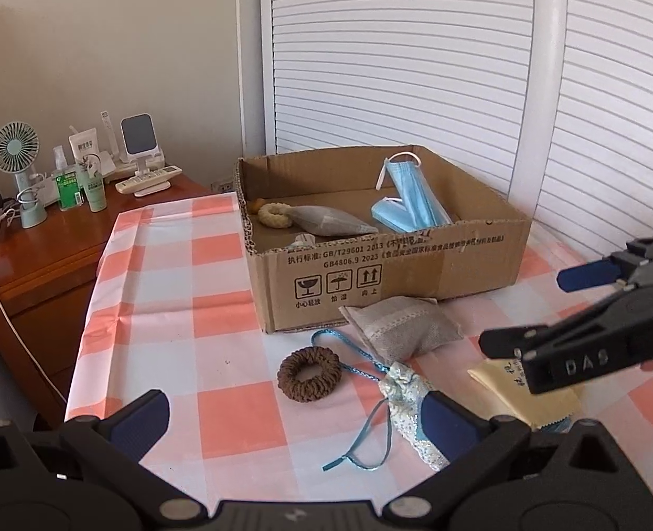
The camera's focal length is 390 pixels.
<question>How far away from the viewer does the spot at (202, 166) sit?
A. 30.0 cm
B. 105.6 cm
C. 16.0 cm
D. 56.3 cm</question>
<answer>B</answer>
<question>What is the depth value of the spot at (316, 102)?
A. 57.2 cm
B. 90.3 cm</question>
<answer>B</answer>
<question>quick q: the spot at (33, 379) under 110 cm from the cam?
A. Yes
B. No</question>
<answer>A</answer>
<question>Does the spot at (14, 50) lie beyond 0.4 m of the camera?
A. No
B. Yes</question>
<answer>B</answer>
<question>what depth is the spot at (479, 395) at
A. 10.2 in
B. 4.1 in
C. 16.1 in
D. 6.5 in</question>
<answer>A</answer>
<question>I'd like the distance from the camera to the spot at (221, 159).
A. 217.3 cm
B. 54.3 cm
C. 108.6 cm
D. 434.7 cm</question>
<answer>C</answer>
